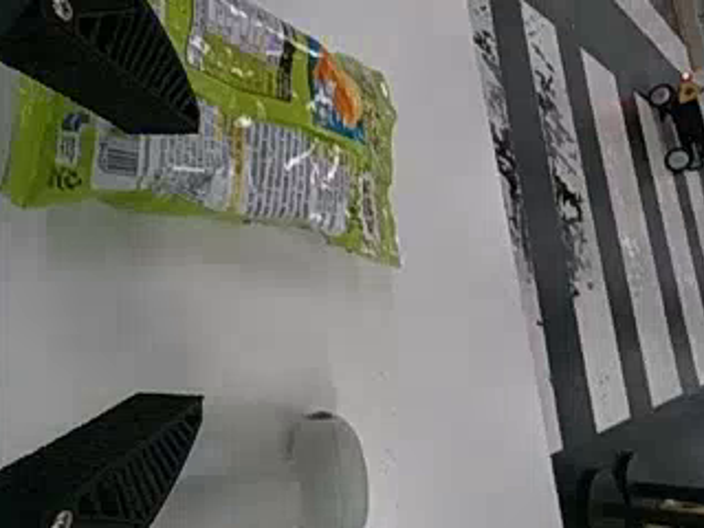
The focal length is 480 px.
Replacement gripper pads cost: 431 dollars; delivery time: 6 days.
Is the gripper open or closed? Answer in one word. Open
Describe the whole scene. A gripper with two black ribbed fingers is over a white surface, with a shiny green printed bag by the upper finger and a pale, rounded object near the bottom. To the right, beyond the edge of the surface, the grey floor has white stripes with dark marks on some of them. A small black wheeled thing sits on the floor at the far right.
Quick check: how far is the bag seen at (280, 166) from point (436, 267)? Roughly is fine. 0.2 metres
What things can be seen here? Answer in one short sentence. I can see a green printed bag, a pale rounded object, black gripper fingers, a white surface, a striped floor and a small black wheeled thing.
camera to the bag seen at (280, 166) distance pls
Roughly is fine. 0.3 metres
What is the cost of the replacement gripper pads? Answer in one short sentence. The replacement gripper pads cost 431 dollars.
